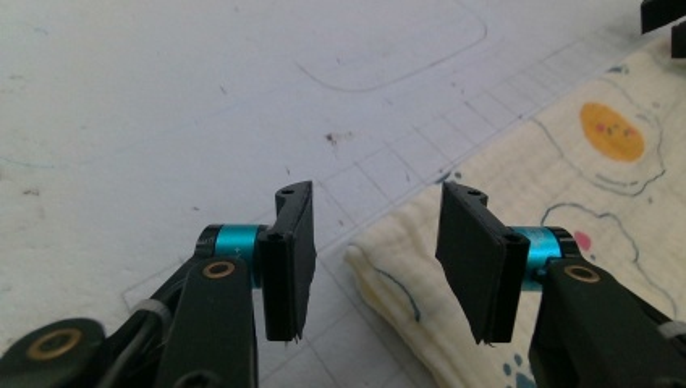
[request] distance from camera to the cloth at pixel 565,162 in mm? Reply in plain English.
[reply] Depth: 160mm.
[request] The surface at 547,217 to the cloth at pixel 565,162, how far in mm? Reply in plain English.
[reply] ~35mm
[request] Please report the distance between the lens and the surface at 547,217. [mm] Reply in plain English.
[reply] Looks like 143mm.
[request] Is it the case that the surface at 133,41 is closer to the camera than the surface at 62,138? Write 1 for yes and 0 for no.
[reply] 0
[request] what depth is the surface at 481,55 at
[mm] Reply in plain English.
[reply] I'd estimate 219mm.
